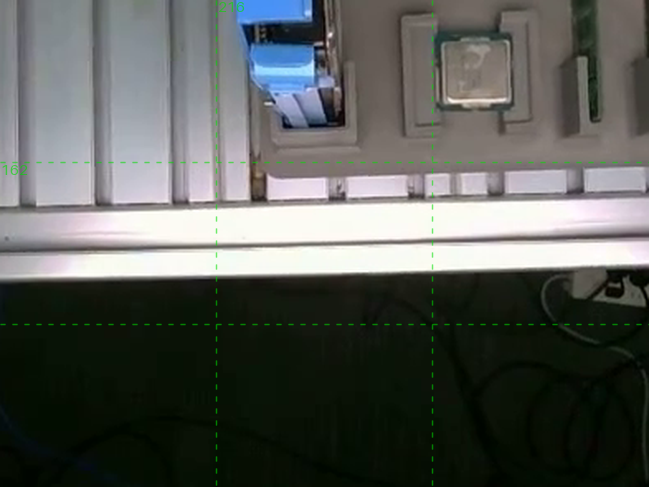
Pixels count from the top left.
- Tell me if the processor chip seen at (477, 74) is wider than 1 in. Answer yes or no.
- yes
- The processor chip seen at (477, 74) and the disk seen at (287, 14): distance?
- Roughly 6.4 in in a straight line.
